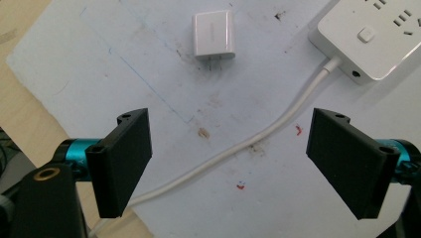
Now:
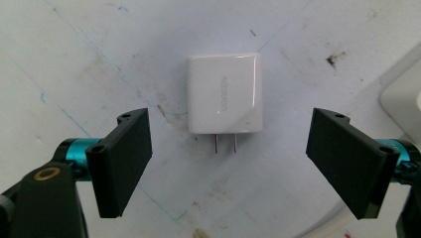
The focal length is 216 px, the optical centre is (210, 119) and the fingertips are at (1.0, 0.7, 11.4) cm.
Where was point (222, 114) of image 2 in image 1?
[211, 43]
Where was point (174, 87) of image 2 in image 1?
[186, 39]
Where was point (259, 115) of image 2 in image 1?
[231, 42]
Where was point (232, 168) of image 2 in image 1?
[222, 85]
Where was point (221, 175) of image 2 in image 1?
[215, 90]
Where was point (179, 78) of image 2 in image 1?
[189, 33]
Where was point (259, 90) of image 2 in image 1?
[230, 29]
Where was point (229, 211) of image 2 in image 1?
[221, 115]
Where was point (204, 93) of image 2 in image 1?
[201, 33]
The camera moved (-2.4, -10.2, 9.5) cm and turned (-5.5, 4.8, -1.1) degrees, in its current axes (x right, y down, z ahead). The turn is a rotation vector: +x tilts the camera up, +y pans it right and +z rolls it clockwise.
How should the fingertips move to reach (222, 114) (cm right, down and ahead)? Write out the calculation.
In image 1: (211, 43)
Lens distortion: small
With the camera's turn undone = (211, 43) rotated by (5.5, -4.8, 1.1) degrees = (194, 18)
Parallax in y = 18 − 114 = -96 px
Pixels from centre = 18 − 119 = -101 px
Depth = (focal length × move down − pixels from centre × move ahead) / parallax = (216 × (-10.2) − (-101) × 9.5) / (-96) = (-2203.2 − (-959.5)) / (-96) = -1243.7 / (-96) = 13.0 cm
Right of the camera = (x − centre x) × depth / focal length = (222 − 210) × 13.0 / 216 = 0.7 cm
Down from the camera = (y − centre y) × depth / focal length = (114 − 119) × 13.0 / 216 = -0.3 cm
From the fingertips = (right, down, depth) − fingertips = (0.7, -0.3, 13.0) − (1.0, 0.7, 11.4) = (-0.3, -1.0, 1.6) cm
Between the fingers? no
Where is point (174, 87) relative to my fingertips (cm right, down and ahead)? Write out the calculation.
In image 1: (186, 39)
Lens distortion: small
With the camera's turn undone = (186, 39) rotated by (5.5, -4.8, 1.1) degrees = (168, 13)
Parallax in y = 13 − 87 = -74 px
Pixels from centre = 13 − 119 = -106 px
Depth = (focal length × move down − pixels from centre × move ahead) / parallax = (216 × (-10.2) − (-106) × 9.5) / (-74) = (-2203.2 − (-1007)) / (-74) = -1196.2 / (-74) = 16.2 cm
Right of the camera = (x − centre x) × depth / focal length = (174 − 210) × 16.2 / 216 = -2.7 cm
Down from the camera = (y − centre y) × depth / focal length = (87 − 119) × 16.2 / 216 = -2.4 cm
From the fingertips = (right, down, depth) − fingertips = (-2.7, -2.4, 16.2) − (1.0, 0.7, 11.4) = (-3.7, -3.1, 4.8) cm
Between the fingers? no
